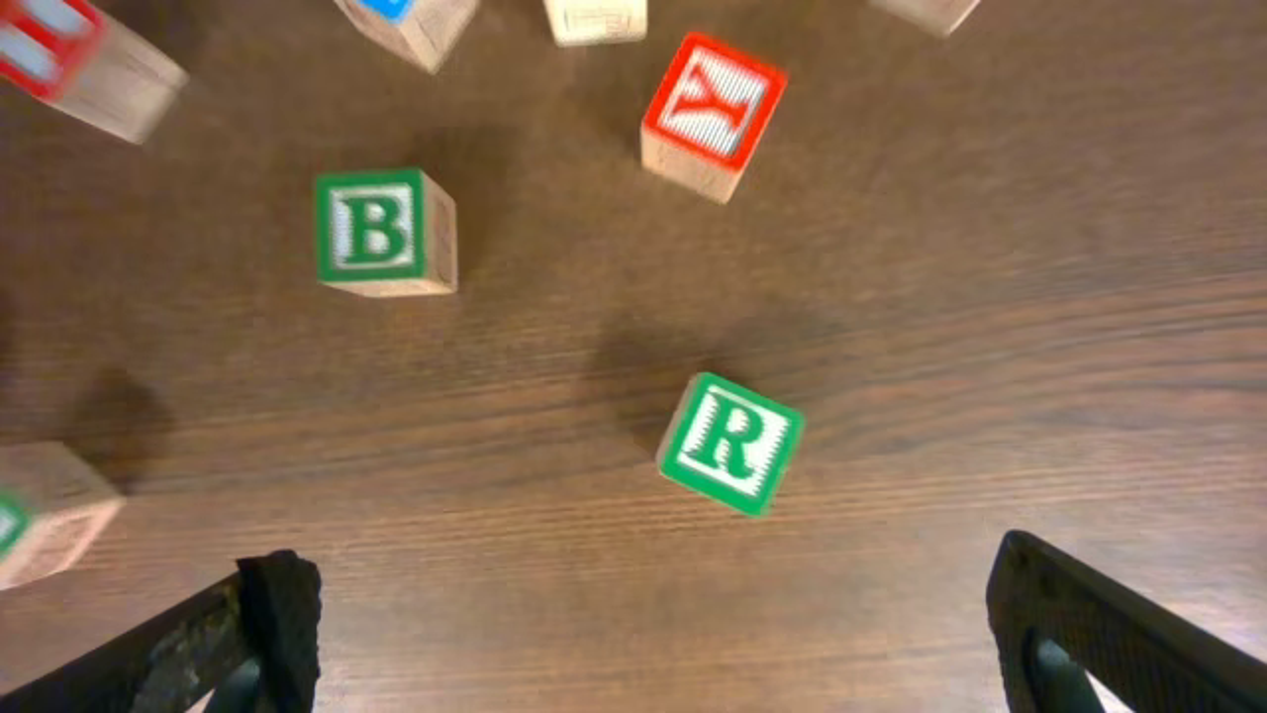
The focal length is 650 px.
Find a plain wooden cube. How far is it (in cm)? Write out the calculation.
Pixel: (60, 502)
Opposite edges: (62, 444), (62, 569)
Apparent span = 569 - 444 = 125 px
Physical span: about 3.8 cm
Distance = focal length * physical span / apparent span = 650 * 3.8 / 125 = 19.8 cm
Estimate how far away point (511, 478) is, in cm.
20.0
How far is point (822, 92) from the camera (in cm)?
20.1
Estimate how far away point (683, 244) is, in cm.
20.0
